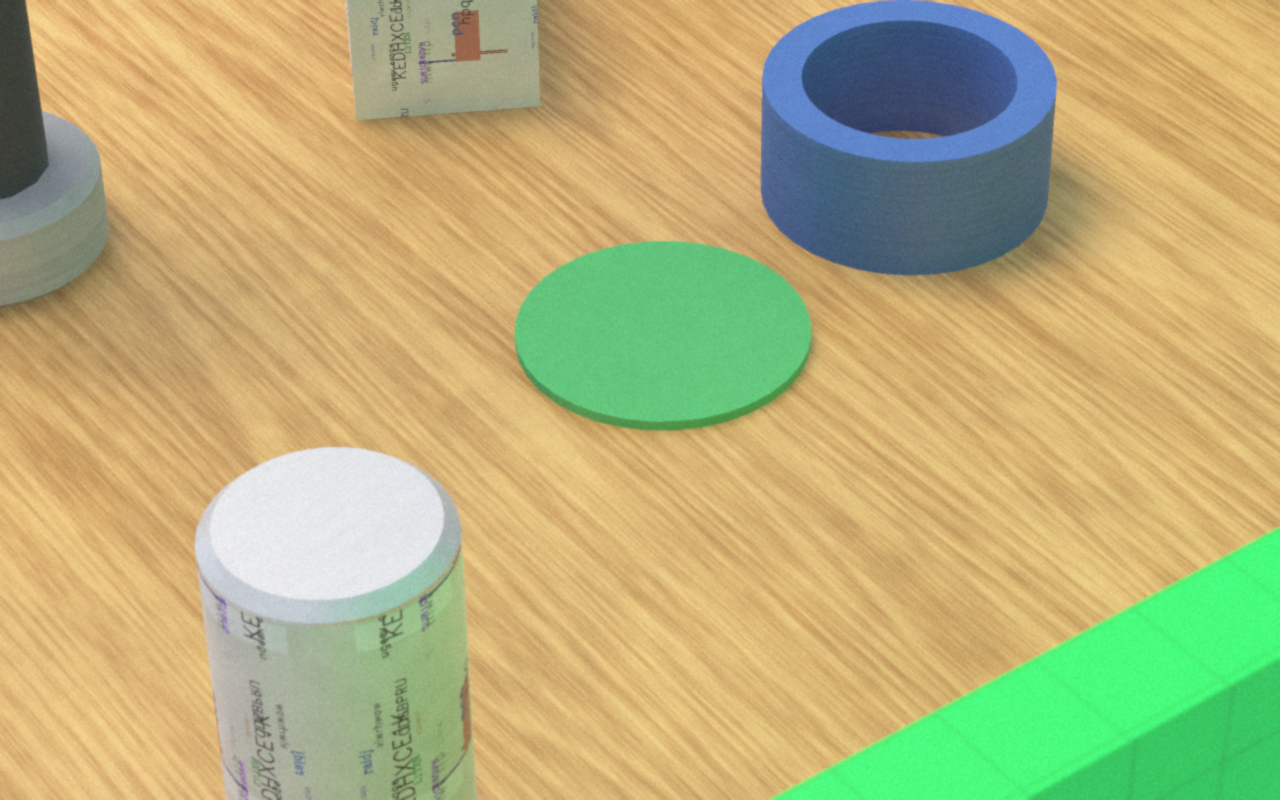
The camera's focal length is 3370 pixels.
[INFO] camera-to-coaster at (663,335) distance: 114 centimetres
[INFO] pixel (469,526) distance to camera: 107 centimetres
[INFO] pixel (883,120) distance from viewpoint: 124 centimetres
